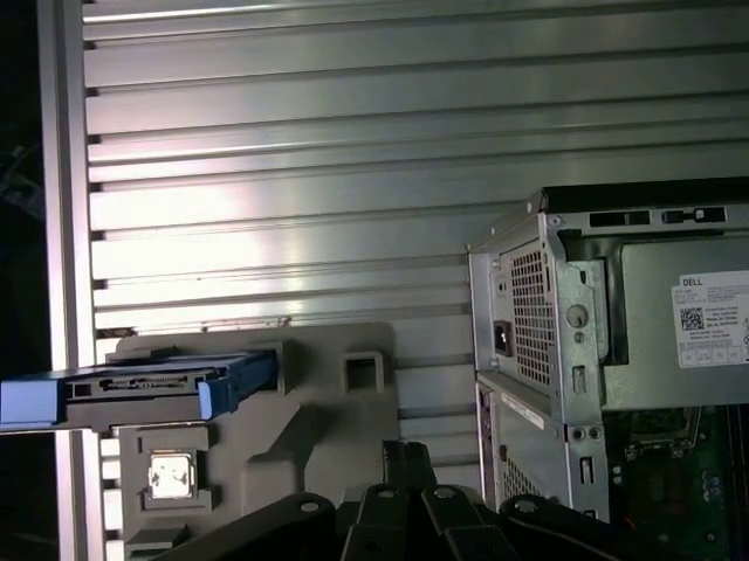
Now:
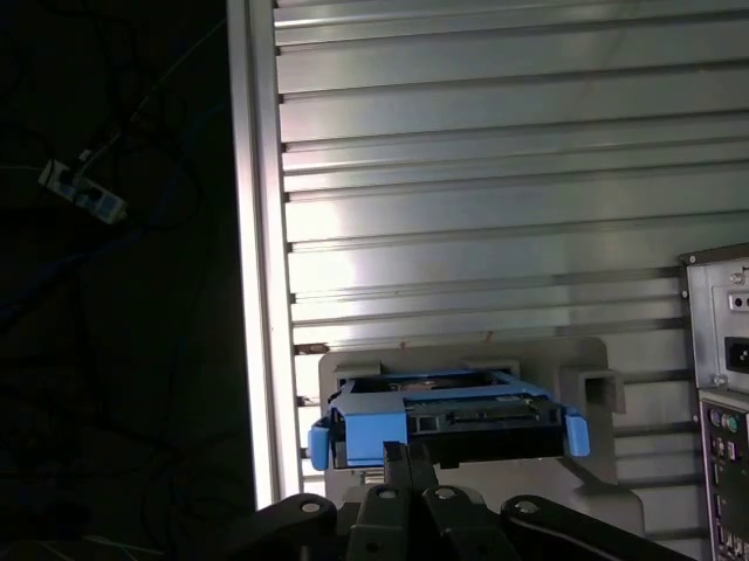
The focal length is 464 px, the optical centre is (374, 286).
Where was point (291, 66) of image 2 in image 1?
[99, 61]
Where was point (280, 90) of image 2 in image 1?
[87, 84]
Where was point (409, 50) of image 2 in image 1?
[213, 45]
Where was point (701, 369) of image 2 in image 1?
[482, 353]
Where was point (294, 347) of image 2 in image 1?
[97, 331]
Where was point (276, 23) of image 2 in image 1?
[85, 19]
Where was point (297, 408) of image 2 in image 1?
hidden
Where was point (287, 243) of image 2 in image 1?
[92, 231]
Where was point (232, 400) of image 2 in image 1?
hidden
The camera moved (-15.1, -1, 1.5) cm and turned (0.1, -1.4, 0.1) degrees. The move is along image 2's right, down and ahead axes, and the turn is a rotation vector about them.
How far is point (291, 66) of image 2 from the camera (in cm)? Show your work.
In image 1: (99, 61)
Lens distortion: small
With the camera's turn undone = (99, 61) rotated by (-0.1, 1.4, -0.1) degrees = (114, 66)
Disparity in x = 114 - 291 = -177 px
Pixels from centre = 114 - 374 = -260 px
Depth = (focal length × move right - pixels from centre × move ahead) / disparity = (464 × (-15.1) - (-260) × 1.5) / (-177) = (-7006.4 - (-390)) / (-177) = -6616.4 / (-177) = 37.4 cm
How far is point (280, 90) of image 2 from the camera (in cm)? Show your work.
In image 1: (87, 84)
Lens distortion: small
With the camera's turn undone = (87, 84) rotated by (-0.1, 1.4, -0.1) degrees = (102, 88)
Disparity in x = 102 - 280 = -178 px
Pixels from centre = 102 - 374 = -272 px
Depth = (focal length × move right - pixels from centre × move ahead) / disparity = (464 × (-15.1) - (-272) × 1.5) / (-178) = (-7006.4 - (-408)) / (-178) = -6598.4 / (-178) = 37.1 cm
